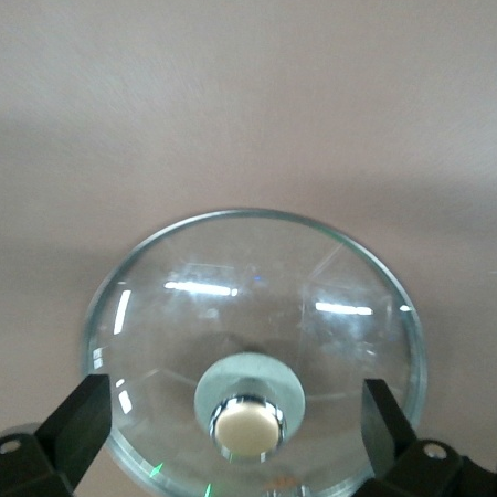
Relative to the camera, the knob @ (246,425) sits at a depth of 247 millimetres.
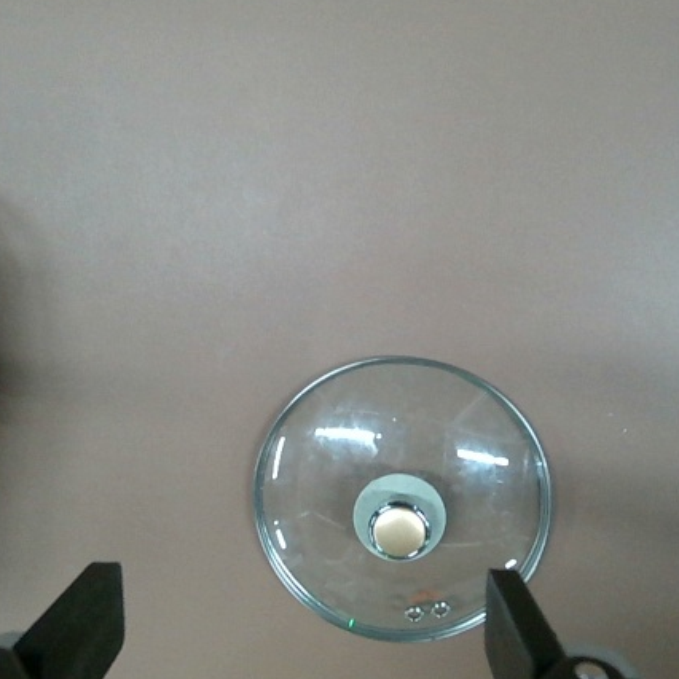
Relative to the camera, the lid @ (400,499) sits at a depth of 456 millimetres.
